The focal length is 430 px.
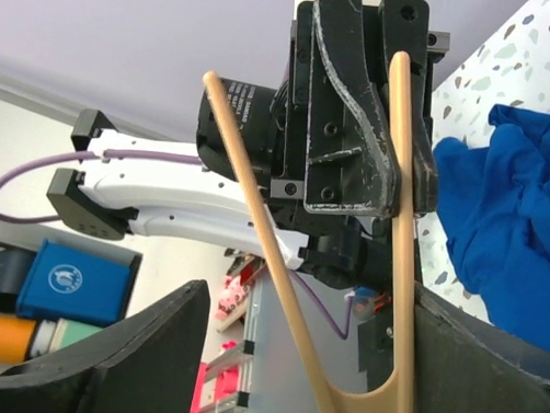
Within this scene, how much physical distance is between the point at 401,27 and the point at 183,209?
1.055 feet

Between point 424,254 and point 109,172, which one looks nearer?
point 109,172

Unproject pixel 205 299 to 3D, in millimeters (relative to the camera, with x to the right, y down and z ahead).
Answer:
(-21, 29, 134)

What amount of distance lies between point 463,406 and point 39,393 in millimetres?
73

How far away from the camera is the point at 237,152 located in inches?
5.21

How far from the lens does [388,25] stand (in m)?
0.190

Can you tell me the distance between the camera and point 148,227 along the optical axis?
0.470m

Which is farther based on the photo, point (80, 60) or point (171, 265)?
point (171, 265)

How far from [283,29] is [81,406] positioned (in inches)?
24.38

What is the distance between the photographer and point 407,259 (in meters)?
0.124

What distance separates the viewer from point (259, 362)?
2.888 feet

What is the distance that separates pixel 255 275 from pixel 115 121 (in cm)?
46.0

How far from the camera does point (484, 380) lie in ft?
0.234

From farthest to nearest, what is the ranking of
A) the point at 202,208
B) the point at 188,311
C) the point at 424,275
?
the point at 424,275, the point at 202,208, the point at 188,311

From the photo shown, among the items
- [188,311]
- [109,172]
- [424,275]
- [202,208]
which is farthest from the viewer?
[424,275]

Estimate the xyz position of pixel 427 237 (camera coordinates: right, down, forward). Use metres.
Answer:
(0.194, 0.039, 0.535)

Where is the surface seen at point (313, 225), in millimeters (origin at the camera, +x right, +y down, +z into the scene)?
(32, 16, 355)

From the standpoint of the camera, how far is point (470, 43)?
1.951 ft

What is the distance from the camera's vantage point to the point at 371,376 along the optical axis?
53.3cm

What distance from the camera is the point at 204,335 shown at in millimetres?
134

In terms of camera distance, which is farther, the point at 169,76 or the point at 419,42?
the point at 169,76

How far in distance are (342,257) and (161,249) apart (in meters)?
2.299

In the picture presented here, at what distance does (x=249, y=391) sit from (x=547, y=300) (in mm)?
722
